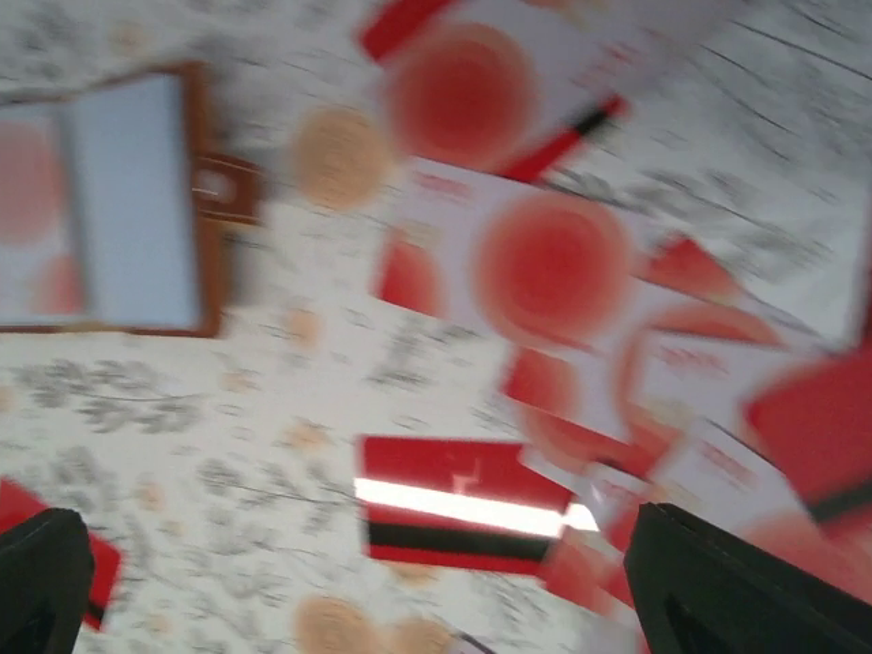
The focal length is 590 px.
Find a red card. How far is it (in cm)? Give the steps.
Position in the image: (463, 511)
Edge pixels: (357, 494), (562, 512)
Span in the image = sqrt((562 - 357)^2 + (512 - 494)^2) = 206 px
Actual span: about 8.0 cm
Distance = focal length * actual span / span in the image = 590 * 8.0 / 206 = 22.9 cm
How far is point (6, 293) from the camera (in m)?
0.269
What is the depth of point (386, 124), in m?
0.214
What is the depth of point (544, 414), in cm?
21.1
